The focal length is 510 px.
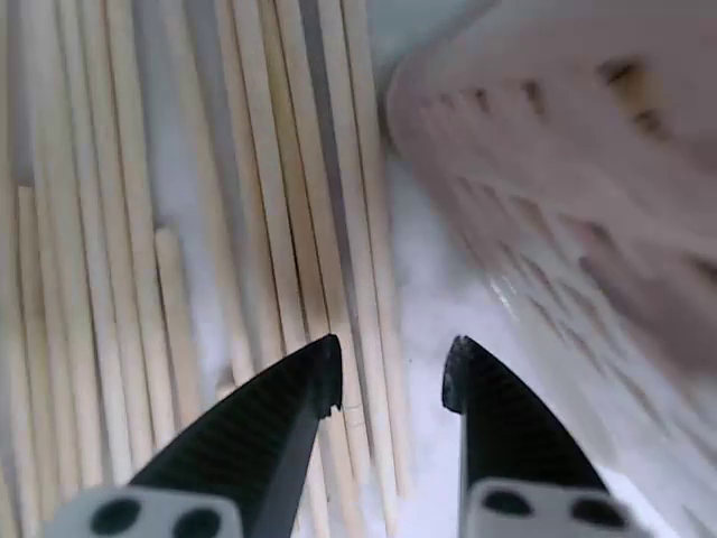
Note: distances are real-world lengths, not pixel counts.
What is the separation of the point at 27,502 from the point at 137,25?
14.9 centimetres

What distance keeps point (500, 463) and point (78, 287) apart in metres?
0.126

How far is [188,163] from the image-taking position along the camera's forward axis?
0.149 metres

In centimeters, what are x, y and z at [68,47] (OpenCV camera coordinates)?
(-7.5, -5.7, 13.5)

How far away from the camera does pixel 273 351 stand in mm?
160

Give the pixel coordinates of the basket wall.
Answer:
[584,169]

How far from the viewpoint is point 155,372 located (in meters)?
0.157

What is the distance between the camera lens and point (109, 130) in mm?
141

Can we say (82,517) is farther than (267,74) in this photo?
No

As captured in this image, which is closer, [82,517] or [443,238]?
[82,517]

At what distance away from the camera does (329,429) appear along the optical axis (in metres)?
0.166

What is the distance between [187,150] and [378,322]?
77mm

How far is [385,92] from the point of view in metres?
0.153

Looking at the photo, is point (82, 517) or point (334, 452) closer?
point (82, 517)

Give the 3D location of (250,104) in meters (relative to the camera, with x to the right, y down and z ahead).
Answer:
(-0.028, -0.044, 0.143)

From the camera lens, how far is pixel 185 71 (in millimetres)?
142

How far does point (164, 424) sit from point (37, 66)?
4.29 inches

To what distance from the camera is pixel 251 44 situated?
139mm
